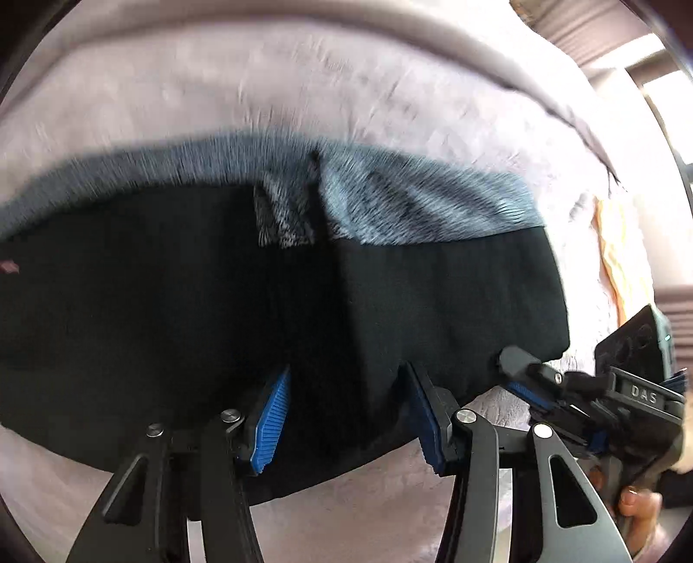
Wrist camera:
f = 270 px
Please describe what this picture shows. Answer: A wide-angle view shows a black cloth item with a grey band lying folded on pale fabric, with a black gripper in the foreground and a second, hand-held gripper at the right.
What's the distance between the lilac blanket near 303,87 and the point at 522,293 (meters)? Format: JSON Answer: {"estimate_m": 0.234}
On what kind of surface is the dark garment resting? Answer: A pale, pinkish-grey fabric covering.
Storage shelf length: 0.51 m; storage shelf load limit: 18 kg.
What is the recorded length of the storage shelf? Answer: 0.51 m
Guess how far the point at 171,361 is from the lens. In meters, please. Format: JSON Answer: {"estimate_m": 0.111}
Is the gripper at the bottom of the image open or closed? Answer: The gripper is open.
